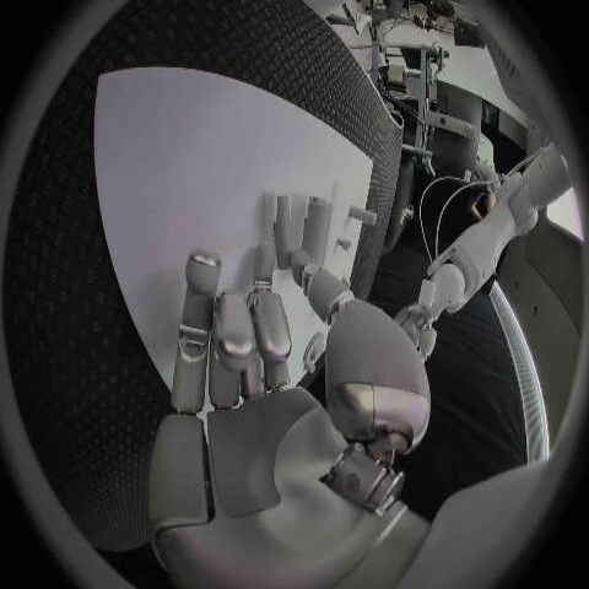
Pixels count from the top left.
Q: Depth of the board located at [185, 160] from the viewer? Tell me briefly.
A: Around 73 mm.
Q: Estimate how far from the lens the spot at [180, 220] is. Tell me briefly.
A: Roughly 84 mm from the viewpoint.
Q: Measure the spot at [255, 178] to the board located at [185, 160], straight line. Tell me briefly.
A: roughly 54 mm
Q: Which is the closer of the two, the spot at [405, 173] or the spot at [151, 199]? Tell me briefly.
A: I'd say the spot at [151, 199].
Q: At what distance from the camera does the spot at [347, 128] appear? Tell me briefly.
A: About 178 mm.
Q: Work out how far the spot at [255, 178] is from the camera's viewpoint. Tell me briefly.
A: Depth: 113 mm.
Q: depth check: the spot at [395, 141] vs the spot at [319, 162], which is farther
Tell me briefly.
A: I'd go with the spot at [395, 141].
